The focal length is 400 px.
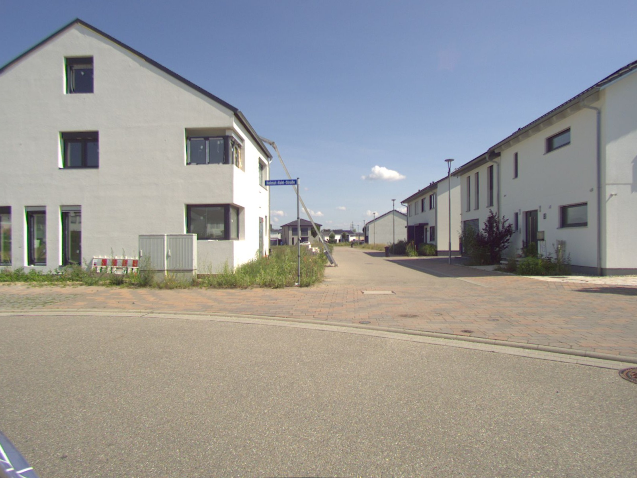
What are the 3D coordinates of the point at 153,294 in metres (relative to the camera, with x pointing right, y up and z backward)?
(-4.10, -1.34, -9.74)

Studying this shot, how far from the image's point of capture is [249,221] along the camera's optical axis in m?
17.4

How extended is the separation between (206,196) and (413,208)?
33.9m

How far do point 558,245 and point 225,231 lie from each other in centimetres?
1322

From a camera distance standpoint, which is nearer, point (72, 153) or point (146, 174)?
point (146, 174)

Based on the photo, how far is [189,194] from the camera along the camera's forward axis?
48.4 ft

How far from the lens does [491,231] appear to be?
19630mm

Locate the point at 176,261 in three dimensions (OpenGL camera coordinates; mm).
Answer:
(-3914, -595, -10828)

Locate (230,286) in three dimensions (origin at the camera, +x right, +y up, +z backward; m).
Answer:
(-2.36, -1.25, -10.55)

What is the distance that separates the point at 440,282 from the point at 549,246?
7594 mm

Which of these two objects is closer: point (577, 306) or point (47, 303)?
point (577, 306)

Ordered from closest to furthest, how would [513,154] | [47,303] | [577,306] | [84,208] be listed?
1. [577,306]
2. [47,303]
3. [84,208]
4. [513,154]

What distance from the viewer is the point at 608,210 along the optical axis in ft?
43.8

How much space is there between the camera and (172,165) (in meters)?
14.8

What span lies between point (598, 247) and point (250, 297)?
12.2m

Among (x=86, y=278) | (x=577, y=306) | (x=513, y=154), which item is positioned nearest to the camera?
(x=577, y=306)

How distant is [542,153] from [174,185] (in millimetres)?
15356

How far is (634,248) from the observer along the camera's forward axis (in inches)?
523

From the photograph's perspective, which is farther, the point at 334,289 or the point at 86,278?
the point at 86,278

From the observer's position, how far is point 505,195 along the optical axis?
21.0 metres

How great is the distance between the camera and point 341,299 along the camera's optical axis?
8832 mm

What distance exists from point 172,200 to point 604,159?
1510cm

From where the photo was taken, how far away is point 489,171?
923 inches
